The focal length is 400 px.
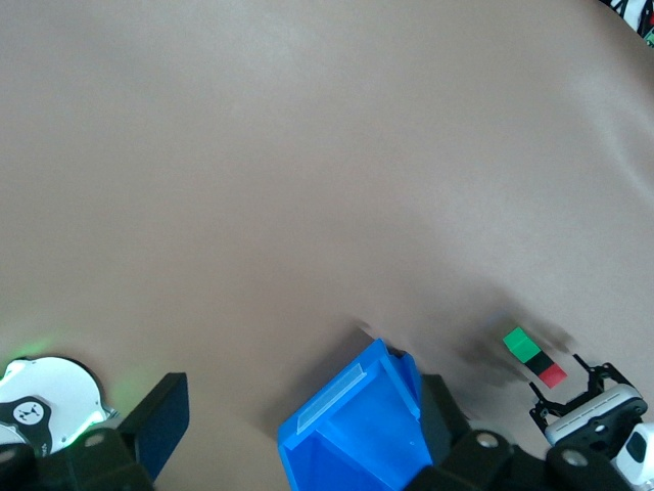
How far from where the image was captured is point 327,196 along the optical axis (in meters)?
0.57

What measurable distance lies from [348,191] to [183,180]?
241 millimetres

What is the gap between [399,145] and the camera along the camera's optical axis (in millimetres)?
552

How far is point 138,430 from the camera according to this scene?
0.12 m

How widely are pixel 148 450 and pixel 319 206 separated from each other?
1.566 ft

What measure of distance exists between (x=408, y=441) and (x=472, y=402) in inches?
5.02

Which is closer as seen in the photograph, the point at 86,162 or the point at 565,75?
the point at 565,75

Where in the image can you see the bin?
[347, 409]

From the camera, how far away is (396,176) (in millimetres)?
563

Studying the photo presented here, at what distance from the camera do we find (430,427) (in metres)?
0.14

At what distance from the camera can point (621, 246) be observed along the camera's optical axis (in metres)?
0.58

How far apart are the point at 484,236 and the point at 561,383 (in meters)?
0.28

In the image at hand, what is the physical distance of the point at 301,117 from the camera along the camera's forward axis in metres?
0.55

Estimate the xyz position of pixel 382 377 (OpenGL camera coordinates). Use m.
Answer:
(0.086, -0.207, -0.641)

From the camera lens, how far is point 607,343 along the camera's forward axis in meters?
0.62

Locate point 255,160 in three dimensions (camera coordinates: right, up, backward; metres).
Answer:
(-0.105, 0.128, -0.563)
